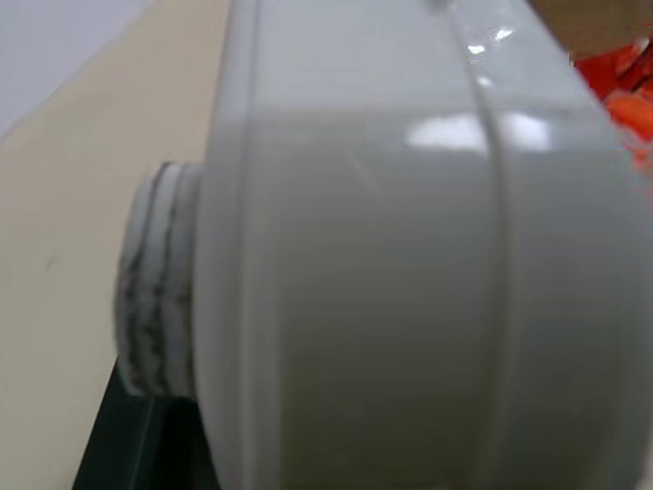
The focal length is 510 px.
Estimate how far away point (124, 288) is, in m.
0.063
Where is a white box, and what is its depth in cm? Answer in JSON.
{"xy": [409, 225], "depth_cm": 5.8}
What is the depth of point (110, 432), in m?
0.066
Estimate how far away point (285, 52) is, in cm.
6.5
